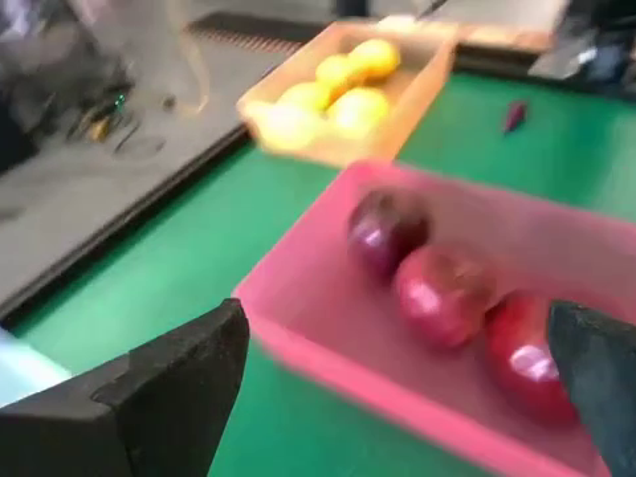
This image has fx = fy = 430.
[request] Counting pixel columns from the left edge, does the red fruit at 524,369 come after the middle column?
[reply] yes
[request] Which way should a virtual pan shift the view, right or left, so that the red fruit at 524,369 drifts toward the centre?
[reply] right
